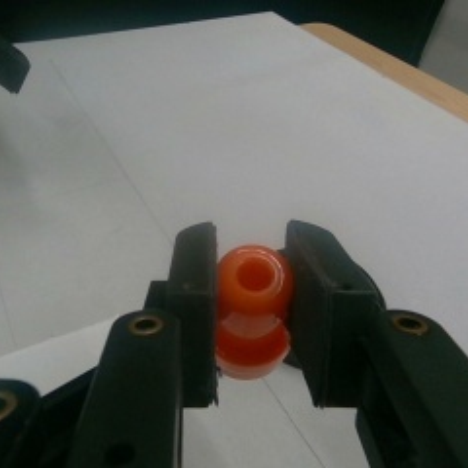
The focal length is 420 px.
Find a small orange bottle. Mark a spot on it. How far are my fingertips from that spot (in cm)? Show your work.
Where the fingertips would meet: pixel (246, 265), depth ≈ 11.2 cm
Small orange bottle: pixel (252, 268), depth ≈ 9.6 cm
Forward = object depth - fingertip depth = 9.6 - 11.2 = -1.6 cm
Right of the fingertips ≈ 0.0 cm
Down from the fingertips ≈ -0.1 cm
Straight-line distance = √(forward² + right² + down²) = √((-1.6)² + 0.0² + (-0.1)²) = 1.6 cm
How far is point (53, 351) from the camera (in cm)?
19.0
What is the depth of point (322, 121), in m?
0.354
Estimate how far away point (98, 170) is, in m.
0.287
